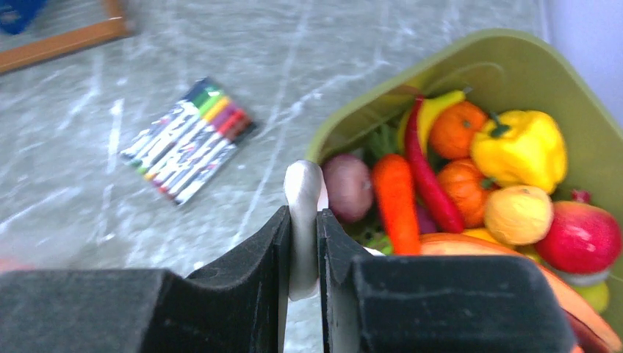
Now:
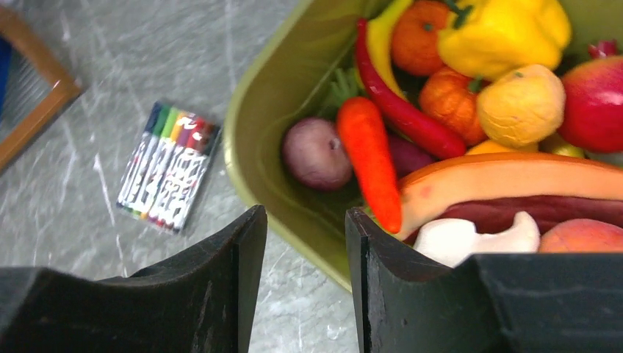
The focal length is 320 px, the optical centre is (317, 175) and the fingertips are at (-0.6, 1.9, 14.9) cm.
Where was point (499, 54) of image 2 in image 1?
[518, 170]
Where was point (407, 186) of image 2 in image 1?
[424, 244]
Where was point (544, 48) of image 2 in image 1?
[547, 179]
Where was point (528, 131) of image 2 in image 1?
[521, 235]
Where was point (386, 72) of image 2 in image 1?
[424, 145]
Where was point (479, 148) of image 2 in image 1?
[474, 232]
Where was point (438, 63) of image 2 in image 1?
[463, 154]
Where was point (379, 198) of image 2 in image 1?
[406, 246]
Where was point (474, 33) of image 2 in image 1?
[507, 147]
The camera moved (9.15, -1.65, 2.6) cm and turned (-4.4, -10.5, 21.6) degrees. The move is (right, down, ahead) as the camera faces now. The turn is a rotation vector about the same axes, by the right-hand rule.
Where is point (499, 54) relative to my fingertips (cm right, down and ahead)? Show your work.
In image 1: (518, 170)
Lens distortion: small
Corrected for the turn = (518, 170) rotated by (4.4, 10.5, -21.6) degrees = (589, 45)
Disparity in x = 589 − 499 = 90 px
Pixels from centre = 589 − 317 = 272 px
Depth = (focal length × move right − pixels from centre × move ahead) ÷ disparity = (320 × 9.15 − 272 × 2.6) ÷ 90 = (2928 − 707.2) ÷ 90 = 2220.8 ÷ 90 = 24.7 cm
Right of the camera ≈ 14.3 cm
Down from the camera ≈ -9.4 cm
From the fingertips = (right, down, depth) − fingertips = (14.3, -9.4, 24.7) − (-0.6, 1.9, 14.9) = (14.9, -11.3, 9.8) cm
Between the fingers? no
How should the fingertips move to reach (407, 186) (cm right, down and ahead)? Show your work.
In image 1: (424, 244)
Lens distortion: small
Corrected for the turn = (424, 244) rotated by (4.4, 10.5, -21.6) degrees = (507, 165)
Disparity in x = 507 − 407 = 100 px
Pixels from centre = 507 − 317 = 190 px
Depth = (focal length × move right − pixels from centre × move ahead) ÷ disparity = (320 × 9.15 − 190 × 2.6) ÷ 100 = (2928 − 494) ÷ 100 = 2434 ÷ 100 = 24.3 cm
Right of the camera = (x − centre x) × depth ÷ focal length = (407 − 317) × 24.3 ÷ 320 = 6.8 cm
Down from the camera = (y − centre y) × depth ÷ focal length = (186 − 175) × 24.3 ÷ 320 = 0.8 cm
From the fingertips = (right, down, depth) − fingertips = (6.8, 0.8, 24.3) − (-0.6, 1.9, 14.9) = (7.4, -1.1, 9.4) cm
Between the fingers? no
